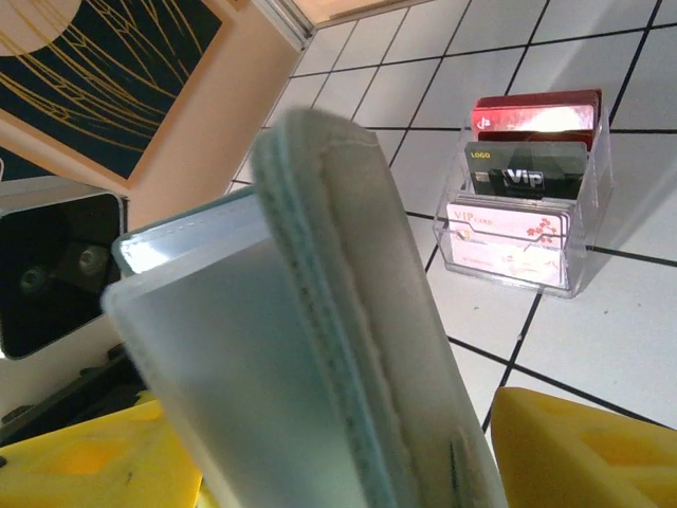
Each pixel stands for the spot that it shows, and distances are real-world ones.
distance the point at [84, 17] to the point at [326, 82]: 34.2 cm
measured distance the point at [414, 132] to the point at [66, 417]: 41.8 cm
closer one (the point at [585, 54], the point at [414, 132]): the point at [585, 54]
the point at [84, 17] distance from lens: 56.8 cm
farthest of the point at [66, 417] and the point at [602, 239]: the point at [602, 239]
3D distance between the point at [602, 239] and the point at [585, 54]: 18.5 cm
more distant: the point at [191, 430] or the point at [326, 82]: the point at [326, 82]
